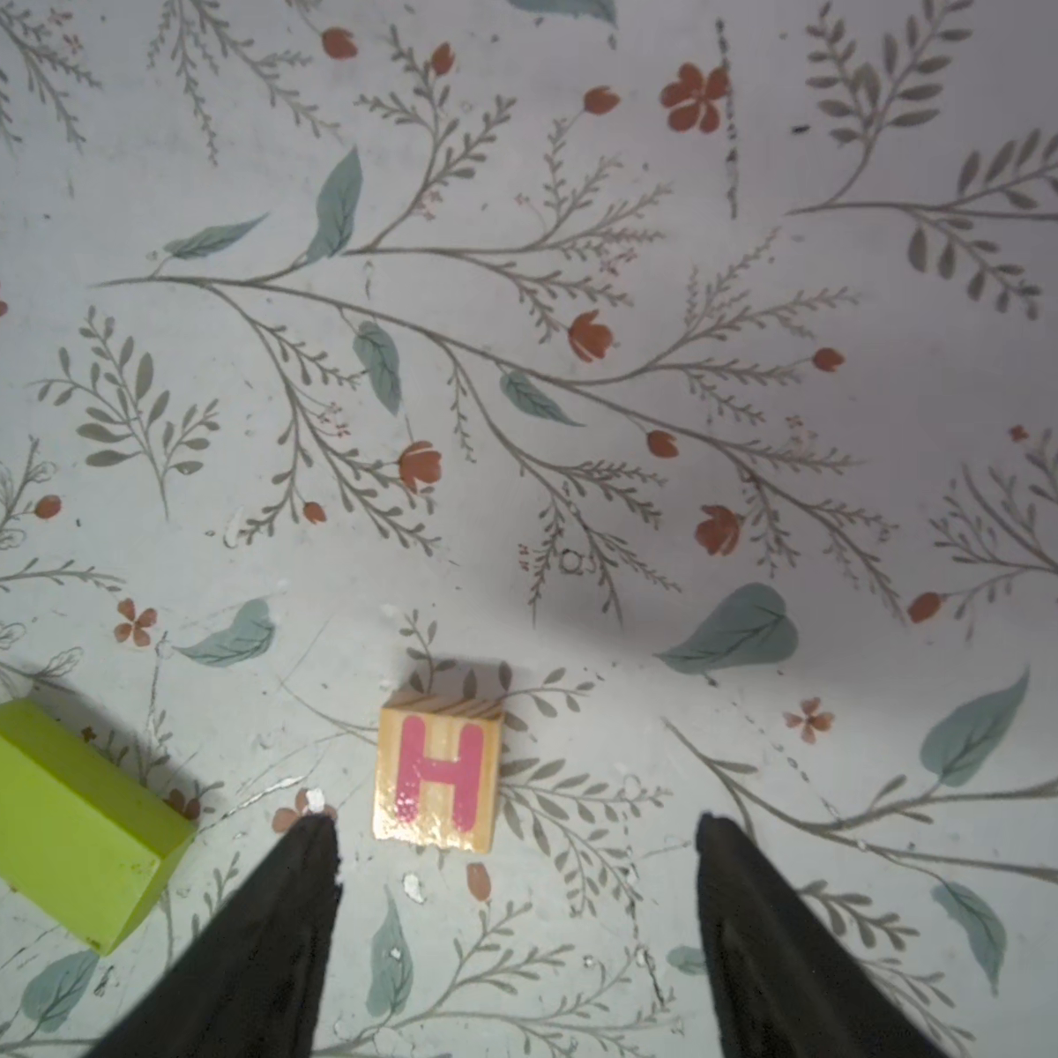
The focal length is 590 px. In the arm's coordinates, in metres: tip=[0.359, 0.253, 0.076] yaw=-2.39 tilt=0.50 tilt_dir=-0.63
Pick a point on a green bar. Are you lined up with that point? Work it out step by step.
Green bar: at (55, 825)
Spot straight below the gripper: (534, 731)
Offset right in the image ≈ -0.119 m
Offset up in the image ≈ -0.020 m
Image right, in the arm's axes = (cos(yaw), sin(yaw)) = (cos(-2.39), sin(-2.39)) = (-0.731, -0.683)
Image up, in the arm's axes = (-sin(yaw), cos(yaw)) = (0.683, -0.731)
Move = offset right × image right + offset up × image up = -0.119 × (-0.731, -0.683) + (-0.020) × (0.683, -0.731) = (0.073, 0.096) m
Goal = tip + move = (0.359, 0.253) + (0.073, 0.096) = (0.432, 0.349) m
Length of the move = √(0.073² + 0.096²) = 0.121 m
Lined up (within 0.02 m)? 0.121 ≥ 0.02, so no
